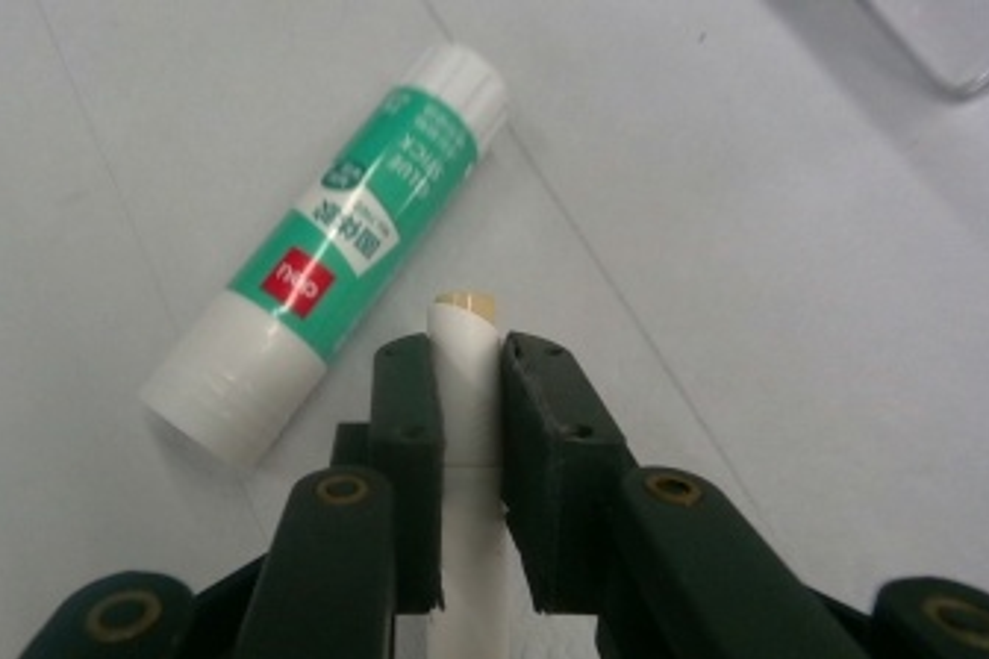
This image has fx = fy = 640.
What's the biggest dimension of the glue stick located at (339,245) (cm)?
9.6
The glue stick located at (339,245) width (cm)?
2.3
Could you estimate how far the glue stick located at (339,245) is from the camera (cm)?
12.0
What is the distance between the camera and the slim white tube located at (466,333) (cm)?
9.3
